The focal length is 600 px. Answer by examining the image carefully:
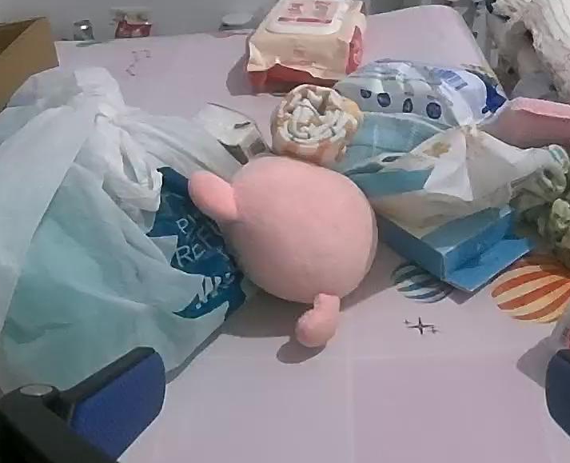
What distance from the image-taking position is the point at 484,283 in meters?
0.360

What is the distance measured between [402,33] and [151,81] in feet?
0.977

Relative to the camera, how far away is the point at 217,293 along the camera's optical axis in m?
0.307

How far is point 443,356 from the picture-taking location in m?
0.321

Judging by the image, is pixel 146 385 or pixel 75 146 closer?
pixel 146 385

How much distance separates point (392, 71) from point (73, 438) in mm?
457

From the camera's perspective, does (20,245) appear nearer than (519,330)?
Yes

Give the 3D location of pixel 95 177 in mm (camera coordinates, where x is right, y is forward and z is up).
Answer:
(-91, 277, 26)

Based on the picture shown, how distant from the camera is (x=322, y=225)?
1.000 feet

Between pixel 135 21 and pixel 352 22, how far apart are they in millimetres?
1430

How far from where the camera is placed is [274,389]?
31.2 cm

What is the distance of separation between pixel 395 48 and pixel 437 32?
0.072 m

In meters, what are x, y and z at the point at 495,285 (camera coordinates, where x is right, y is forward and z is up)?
(0.131, 0.357, -0.034)

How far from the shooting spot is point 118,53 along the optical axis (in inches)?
28.79

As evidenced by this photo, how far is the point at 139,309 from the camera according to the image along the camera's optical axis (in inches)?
10.62

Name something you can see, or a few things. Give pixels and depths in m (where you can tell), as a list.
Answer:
- rolled striped cloth (317, 124)
- pink plush toy (305, 232): 0.301 m

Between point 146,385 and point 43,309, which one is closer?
point 146,385

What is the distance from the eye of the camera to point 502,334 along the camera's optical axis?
0.327 m
